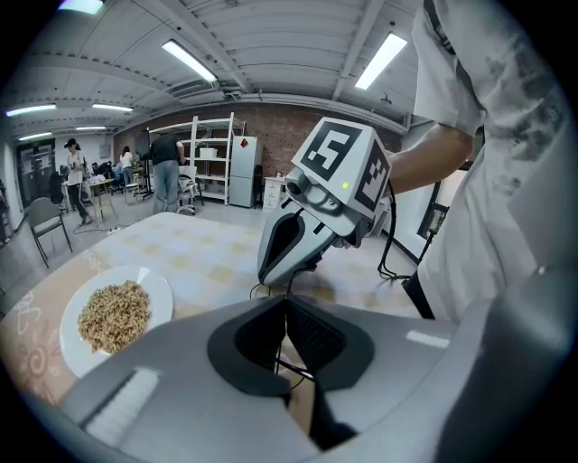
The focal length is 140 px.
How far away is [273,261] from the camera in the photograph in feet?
0.565

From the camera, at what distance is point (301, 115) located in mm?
2629

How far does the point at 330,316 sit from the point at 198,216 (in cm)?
266.0

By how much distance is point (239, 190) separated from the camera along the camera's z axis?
2.877 meters

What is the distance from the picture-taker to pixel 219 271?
7.11 inches

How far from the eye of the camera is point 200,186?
3035 mm

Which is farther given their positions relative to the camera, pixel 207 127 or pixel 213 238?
pixel 207 127

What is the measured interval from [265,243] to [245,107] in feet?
12.985

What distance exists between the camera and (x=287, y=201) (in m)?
0.176

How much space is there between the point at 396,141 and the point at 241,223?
4.203 metres

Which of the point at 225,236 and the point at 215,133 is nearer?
the point at 225,236

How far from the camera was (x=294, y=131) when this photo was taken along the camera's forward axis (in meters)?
2.805

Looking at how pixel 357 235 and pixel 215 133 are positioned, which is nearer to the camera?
pixel 357 235

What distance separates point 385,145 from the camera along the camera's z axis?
2599 millimetres

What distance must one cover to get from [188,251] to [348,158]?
10.17 inches

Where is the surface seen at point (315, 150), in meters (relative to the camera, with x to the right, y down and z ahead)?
(0.032, -0.077, 0.123)

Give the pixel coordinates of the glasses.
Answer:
(293, 368)

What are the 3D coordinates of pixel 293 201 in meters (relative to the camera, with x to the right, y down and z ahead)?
(0.012, -0.035, 0.172)
